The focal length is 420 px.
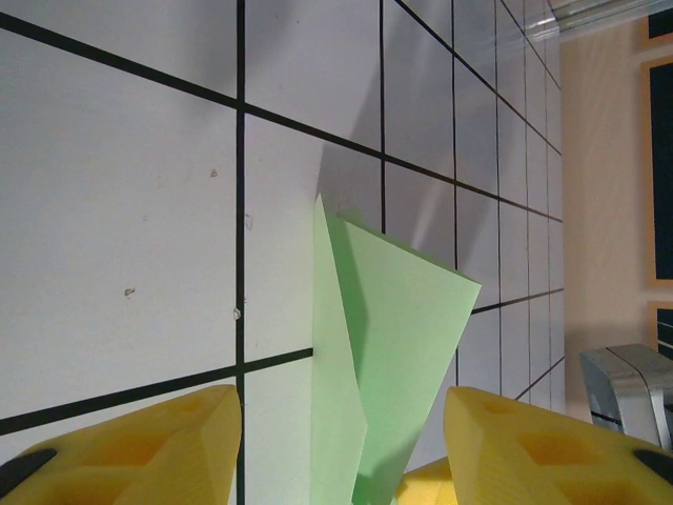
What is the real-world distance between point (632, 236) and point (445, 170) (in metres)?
0.478

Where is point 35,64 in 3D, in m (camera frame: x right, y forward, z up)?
(-0.078, 0.107, 0.050)

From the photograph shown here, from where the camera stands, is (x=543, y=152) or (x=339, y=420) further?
(x=543, y=152)

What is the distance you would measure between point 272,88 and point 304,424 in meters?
0.145

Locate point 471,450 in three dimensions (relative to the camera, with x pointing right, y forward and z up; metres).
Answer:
(0.026, 0.077, -0.036)

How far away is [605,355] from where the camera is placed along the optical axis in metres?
0.155

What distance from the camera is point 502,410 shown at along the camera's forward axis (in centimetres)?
7.6

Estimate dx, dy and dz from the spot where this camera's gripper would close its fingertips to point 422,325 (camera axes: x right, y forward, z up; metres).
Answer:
(0.029, 0.051, 0.010)

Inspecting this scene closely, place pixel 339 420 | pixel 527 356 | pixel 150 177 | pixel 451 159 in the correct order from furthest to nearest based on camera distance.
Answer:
1. pixel 527 356
2. pixel 451 159
3. pixel 339 420
4. pixel 150 177

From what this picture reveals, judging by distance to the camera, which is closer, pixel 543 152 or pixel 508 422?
pixel 508 422

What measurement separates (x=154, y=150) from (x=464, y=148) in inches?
10.17

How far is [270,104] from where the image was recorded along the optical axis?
0.171 meters

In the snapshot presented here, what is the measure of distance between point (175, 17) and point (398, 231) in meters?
0.156

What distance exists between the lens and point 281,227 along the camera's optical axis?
6.86 inches

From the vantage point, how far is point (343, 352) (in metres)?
0.160

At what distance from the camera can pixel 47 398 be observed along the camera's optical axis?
108mm

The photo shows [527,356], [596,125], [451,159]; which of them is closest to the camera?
[451,159]

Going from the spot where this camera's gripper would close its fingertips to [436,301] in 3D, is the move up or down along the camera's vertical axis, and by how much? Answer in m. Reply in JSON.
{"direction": "up", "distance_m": 0.018}

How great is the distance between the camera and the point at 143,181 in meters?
0.129

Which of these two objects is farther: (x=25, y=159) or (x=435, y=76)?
(x=435, y=76)

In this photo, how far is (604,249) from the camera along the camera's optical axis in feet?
2.068

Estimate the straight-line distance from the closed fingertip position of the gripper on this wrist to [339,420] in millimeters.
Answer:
76

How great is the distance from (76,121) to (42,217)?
0.028 metres

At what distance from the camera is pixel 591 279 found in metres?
0.639

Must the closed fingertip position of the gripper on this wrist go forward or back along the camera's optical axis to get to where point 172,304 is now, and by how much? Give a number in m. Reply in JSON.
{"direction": "forward", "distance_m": 0.043}

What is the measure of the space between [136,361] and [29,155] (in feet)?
0.211

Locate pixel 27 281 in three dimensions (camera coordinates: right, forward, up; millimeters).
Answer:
(-78, 105, -7)
